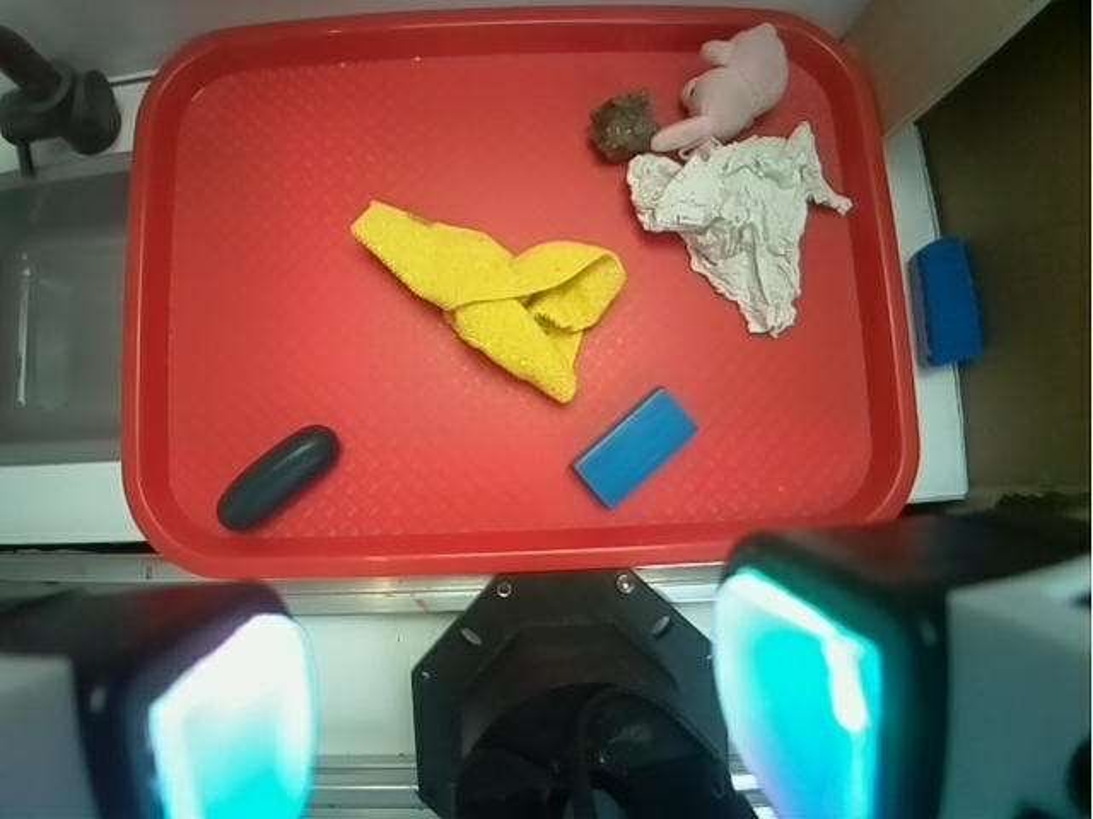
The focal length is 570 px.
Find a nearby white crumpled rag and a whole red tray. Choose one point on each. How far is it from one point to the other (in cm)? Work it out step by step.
Nearby white crumpled rag: at (738, 212), depth ≈ 28.4 cm
Whole red tray: at (309, 205), depth ≈ 30.1 cm
Offset across the image ≈ 22.6 cm
Depth offset = 30.1 - 28.4 = 1.7 cm
Total distance = √(offset across the image² + depth offset²) = √(22.6² + 1.7²) = 22.7 cm
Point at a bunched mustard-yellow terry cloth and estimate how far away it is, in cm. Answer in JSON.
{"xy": [494, 292], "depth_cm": 28.2}
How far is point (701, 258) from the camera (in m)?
0.298
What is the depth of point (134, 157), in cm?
29.1
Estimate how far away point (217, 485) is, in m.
0.290
